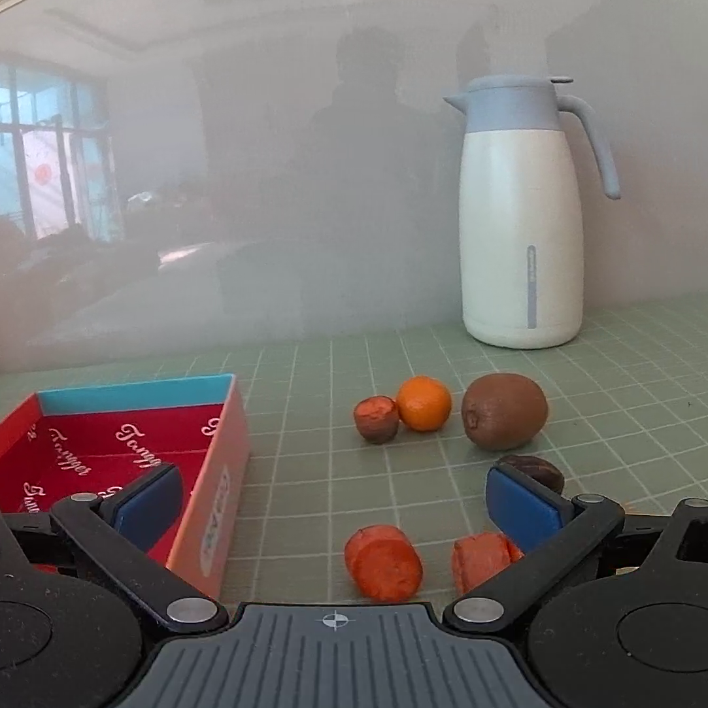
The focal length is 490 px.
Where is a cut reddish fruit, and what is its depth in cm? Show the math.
Pixel: (376, 418)
Edge pixels: (372, 397), (382, 443)
Size in pixels = √((382 − 372)² + (443 − 397)²) = 47 px
Actual size ≈ 3.3 cm
Distance from the camera = focal length × actual size ÷ size in pixels = 490 × 3.3 ÷ 47 = 34.4 cm
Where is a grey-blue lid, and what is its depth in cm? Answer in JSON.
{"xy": [512, 107], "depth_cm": 39.0}
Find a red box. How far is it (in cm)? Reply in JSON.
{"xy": [29, 469], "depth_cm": 29.8}
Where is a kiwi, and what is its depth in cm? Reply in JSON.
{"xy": [505, 410], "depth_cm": 28.6}
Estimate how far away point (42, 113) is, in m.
0.496
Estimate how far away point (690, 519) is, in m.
0.075
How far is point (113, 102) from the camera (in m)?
0.495
